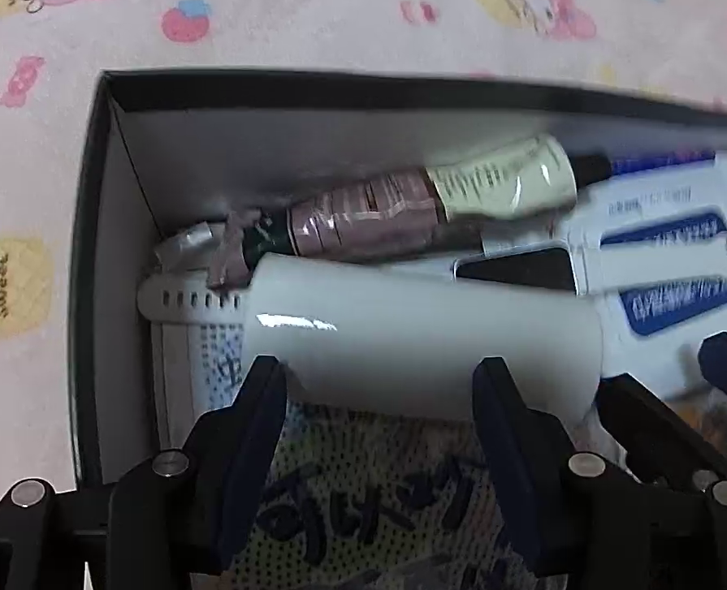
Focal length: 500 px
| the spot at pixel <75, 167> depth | 18 centimeters |
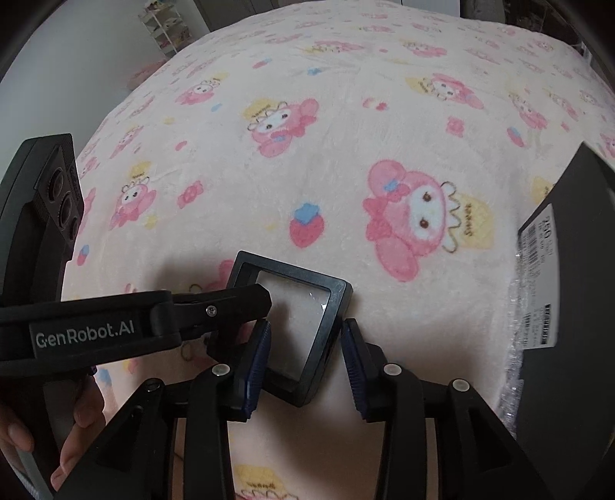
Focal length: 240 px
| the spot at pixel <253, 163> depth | 19 centimeters |
